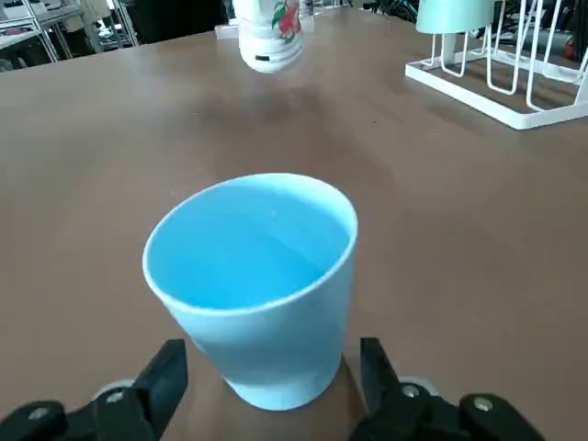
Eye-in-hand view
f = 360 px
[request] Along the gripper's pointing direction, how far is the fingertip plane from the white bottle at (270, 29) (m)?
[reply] 0.248
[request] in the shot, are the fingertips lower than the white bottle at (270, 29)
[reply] Yes
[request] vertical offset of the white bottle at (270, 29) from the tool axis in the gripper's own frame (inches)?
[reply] 9.1 up
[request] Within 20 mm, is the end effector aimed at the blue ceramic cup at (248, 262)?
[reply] No
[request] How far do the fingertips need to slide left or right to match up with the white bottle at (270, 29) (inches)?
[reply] 0.7 to the left
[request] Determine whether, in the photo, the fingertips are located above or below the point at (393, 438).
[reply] Above
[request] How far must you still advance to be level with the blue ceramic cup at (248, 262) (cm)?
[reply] 2.1
